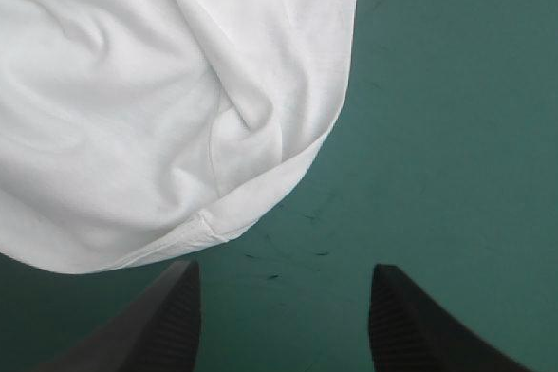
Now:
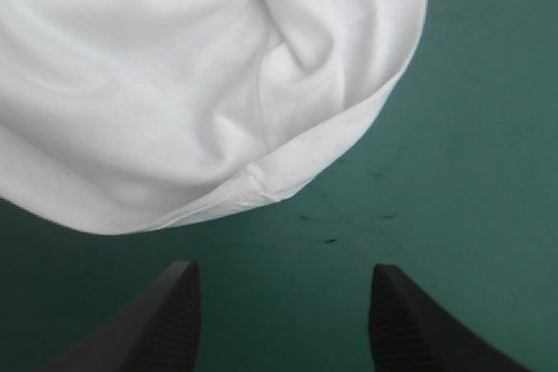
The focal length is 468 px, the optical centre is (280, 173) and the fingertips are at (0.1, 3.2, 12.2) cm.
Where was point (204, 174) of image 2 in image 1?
[162, 218]
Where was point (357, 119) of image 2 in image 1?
[292, 169]
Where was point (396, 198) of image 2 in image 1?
[328, 238]
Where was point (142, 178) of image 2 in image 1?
[107, 223]
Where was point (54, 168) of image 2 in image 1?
[29, 215]
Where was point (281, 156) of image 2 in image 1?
[228, 201]
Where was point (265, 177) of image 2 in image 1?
[214, 221]
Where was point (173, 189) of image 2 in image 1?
[134, 232]
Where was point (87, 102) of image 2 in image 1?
[62, 158]
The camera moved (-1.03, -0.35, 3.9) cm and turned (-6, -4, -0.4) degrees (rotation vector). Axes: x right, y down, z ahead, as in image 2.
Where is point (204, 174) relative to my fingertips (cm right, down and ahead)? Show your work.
In image 1: (162, 218)
Lens distortion: small
Without the rotation = (162, 218) rotated by (6, 4, 0.4) degrees = (197, 168)
Parallax in x = 197 - 204 = -7 px, too small to triangulate
Depth ≈ 21.2 cm
Right of the camera = (x - centre x) * depth / focal length = (204 - 280) * 21.2 / 468 = -3.4 cm
Down from the camera = (y - centre y) * depth / focal length = (174 - 173) * 21.2 / 468 = 0.0 cm
Offset = (right, down, depth) - fingertips = (-3.4, 0.0, 21.2) - (0.1, 3.2, 12.2) = (-3.5, -3.2, 9.0) cm
If I closed now, would that point be between the fingertips? no
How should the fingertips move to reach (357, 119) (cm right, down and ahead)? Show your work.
In image 1: (292, 169)
Lens distortion: small
Without the rotation = (292, 169) rotated by (6, 4, 0.4) degrees = (325, 120)
Parallax in x = 325 - 357 = -32 px
Pixels from centre = 325 - 280 = 45 px
Depth = (focal length * move right - pixels from centre * move ahead) / parallax = (468 * (-1.03) - 45 * 3.9) / (-32) = (-482.04 - 175.5) / (-32) = -657.54 / (-32) = 20.5 cm
Right of the camera = (x - centre x) * depth / focal length = (357 - 280) * 20.5 / 468 = 3.4 cm
Down from the camera = (y - centre y) * depth / focal length = (119 - 173) * 20.5 / 468 = -2.4 cm
Offset = (right, down, depth) - fingertips = (3.4, -2.4, 20.5) - (0.1, 3.2, 12.2) = (3.3, -5.6, 8.3) cm
If I closed now, would that point be between the fingertips? no
